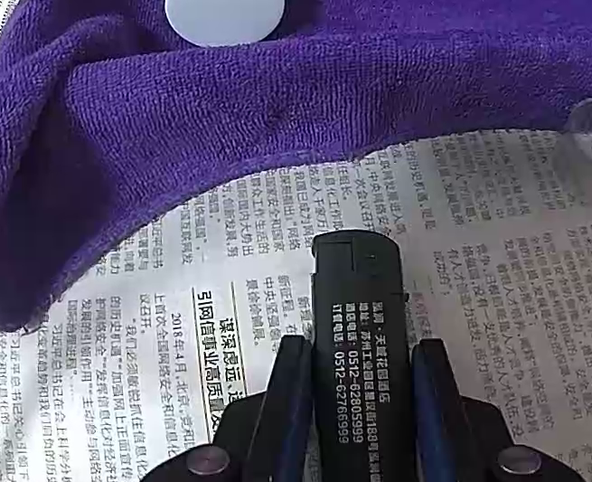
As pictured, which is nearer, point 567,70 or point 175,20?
point 567,70

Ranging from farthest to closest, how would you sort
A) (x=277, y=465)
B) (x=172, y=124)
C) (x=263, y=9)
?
(x=263, y=9), (x=172, y=124), (x=277, y=465)

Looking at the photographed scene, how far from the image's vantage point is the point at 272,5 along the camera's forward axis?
0.501 feet

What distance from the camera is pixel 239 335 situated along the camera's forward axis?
13.2 cm

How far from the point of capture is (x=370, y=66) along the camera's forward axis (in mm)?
125

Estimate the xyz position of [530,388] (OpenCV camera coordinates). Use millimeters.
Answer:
(56, 36, 122)

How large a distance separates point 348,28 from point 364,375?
0.112 metres

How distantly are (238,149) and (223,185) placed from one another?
1.3 cm

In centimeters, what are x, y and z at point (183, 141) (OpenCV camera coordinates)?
(-2.8, -2.4, 13.5)

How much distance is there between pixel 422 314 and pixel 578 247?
4.9 centimetres

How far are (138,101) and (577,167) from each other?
4.88 inches

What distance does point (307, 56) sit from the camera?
0.403 ft

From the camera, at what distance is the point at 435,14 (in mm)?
173

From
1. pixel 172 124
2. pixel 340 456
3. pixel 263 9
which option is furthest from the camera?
pixel 263 9

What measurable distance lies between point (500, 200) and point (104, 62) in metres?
0.110

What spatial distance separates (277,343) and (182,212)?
0.044 metres

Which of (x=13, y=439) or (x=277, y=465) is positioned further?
(x=13, y=439)

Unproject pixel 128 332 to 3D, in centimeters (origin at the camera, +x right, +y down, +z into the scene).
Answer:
(-4.2, 2.3, 13.3)

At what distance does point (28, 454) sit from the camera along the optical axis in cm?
11.9

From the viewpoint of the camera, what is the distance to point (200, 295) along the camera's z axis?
0.137m

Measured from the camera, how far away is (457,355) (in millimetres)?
127

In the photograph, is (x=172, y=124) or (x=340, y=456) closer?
(x=340, y=456)

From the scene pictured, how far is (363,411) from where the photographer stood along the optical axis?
0.368 ft
